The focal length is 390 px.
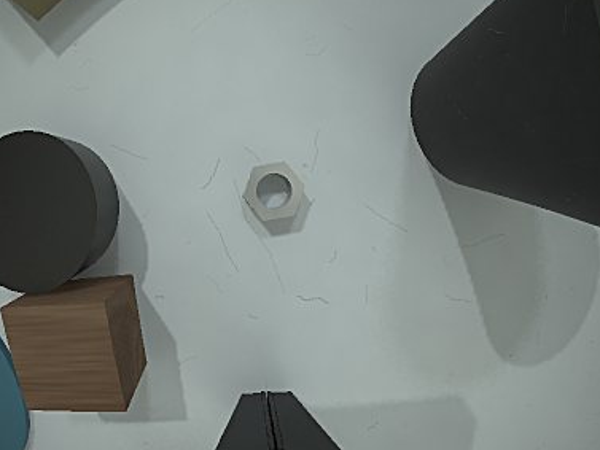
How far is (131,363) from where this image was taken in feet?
0.331

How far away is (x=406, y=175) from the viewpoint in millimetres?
130

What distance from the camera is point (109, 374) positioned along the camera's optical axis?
8.7 cm

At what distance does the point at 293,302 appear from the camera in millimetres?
127

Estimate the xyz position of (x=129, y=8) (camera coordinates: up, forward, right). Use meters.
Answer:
(0.073, 0.108, -0.053)

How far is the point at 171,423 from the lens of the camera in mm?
123

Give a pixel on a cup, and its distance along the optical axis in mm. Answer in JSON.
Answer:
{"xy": [567, 99], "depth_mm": 53}

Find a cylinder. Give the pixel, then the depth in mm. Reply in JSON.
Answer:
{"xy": [37, 210], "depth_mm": 88}

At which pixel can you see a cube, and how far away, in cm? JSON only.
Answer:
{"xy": [77, 345], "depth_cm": 8.5}

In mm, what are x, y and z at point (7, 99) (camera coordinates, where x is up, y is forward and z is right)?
(46, 102, -97)

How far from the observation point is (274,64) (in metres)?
0.119

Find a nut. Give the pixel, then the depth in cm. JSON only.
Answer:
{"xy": [293, 194], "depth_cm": 11.5}

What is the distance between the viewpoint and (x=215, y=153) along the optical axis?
11.8 centimetres

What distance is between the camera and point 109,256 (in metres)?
0.114
